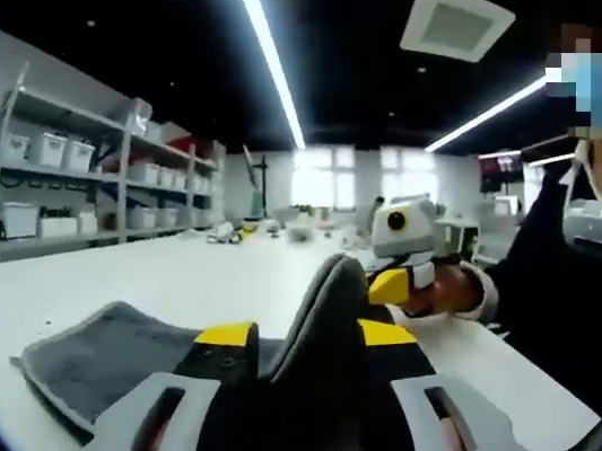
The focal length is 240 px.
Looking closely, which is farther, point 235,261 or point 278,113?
point 278,113

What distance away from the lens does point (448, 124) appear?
4081 millimetres

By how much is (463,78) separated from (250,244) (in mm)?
3604

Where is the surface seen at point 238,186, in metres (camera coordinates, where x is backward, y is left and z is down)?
(-5.573, 1.487, -0.926)

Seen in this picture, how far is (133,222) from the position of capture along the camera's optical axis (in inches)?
98.19

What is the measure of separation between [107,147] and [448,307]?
338.8cm

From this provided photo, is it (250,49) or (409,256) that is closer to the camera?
(409,256)

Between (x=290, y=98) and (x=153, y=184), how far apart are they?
221.8cm

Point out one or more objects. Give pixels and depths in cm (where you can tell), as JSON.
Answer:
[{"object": "worktop", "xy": [218, 274], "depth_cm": 56.2}, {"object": "towel", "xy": [105, 353]}]

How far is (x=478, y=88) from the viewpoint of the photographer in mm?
2488

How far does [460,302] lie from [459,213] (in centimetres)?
611.6

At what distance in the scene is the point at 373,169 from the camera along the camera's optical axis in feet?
18.608

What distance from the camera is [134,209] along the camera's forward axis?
98.69 inches

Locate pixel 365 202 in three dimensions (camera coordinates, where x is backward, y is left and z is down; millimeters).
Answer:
(-5668, -1559, -556)

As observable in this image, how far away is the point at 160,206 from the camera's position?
3.399 meters

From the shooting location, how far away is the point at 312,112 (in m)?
4.209

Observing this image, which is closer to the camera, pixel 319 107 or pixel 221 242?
pixel 221 242

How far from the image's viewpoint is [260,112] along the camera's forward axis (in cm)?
406.4
